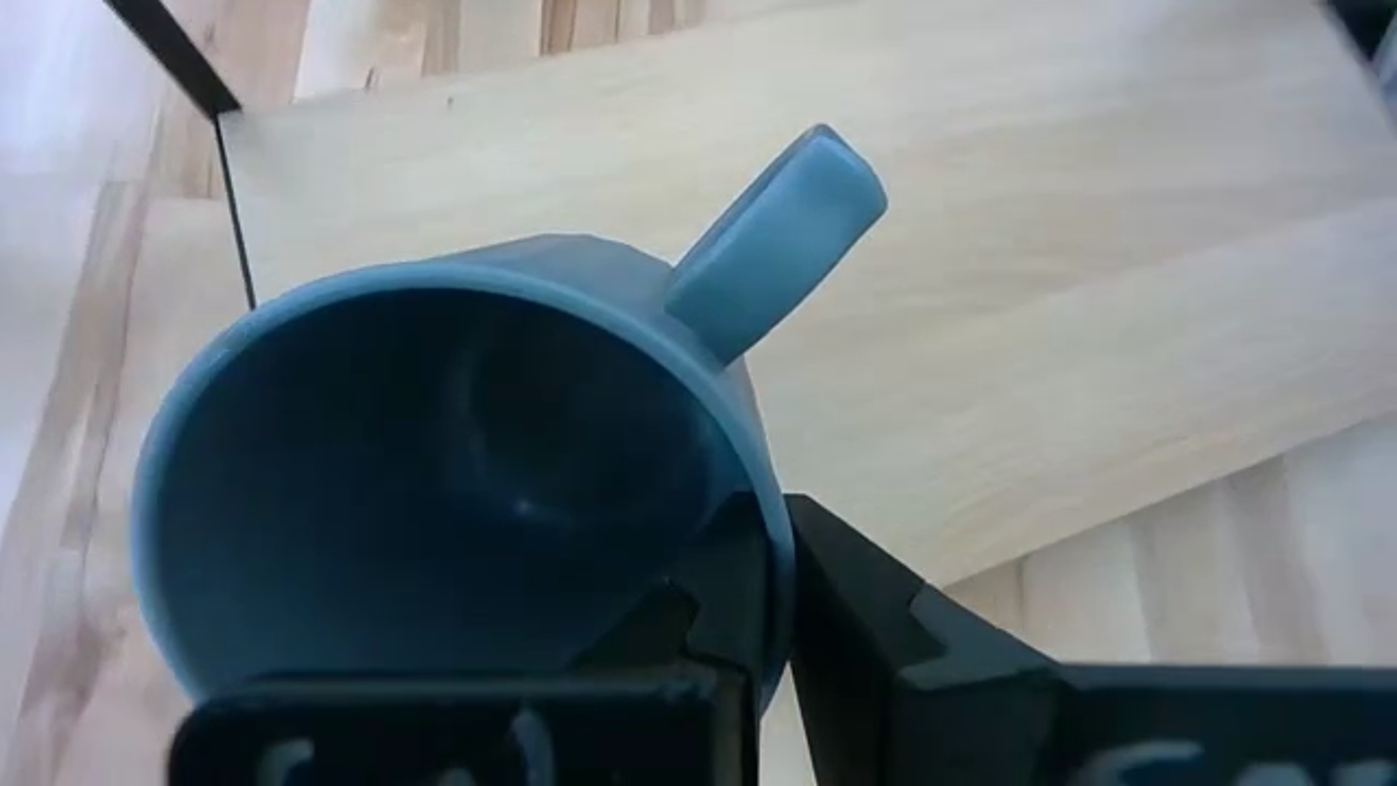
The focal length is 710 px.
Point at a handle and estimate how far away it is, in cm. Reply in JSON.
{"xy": [808, 208], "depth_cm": 9.0}
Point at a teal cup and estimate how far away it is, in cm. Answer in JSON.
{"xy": [452, 444], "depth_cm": 14.0}
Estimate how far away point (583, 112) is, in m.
0.22
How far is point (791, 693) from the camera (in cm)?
22.7
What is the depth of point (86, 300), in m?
0.23
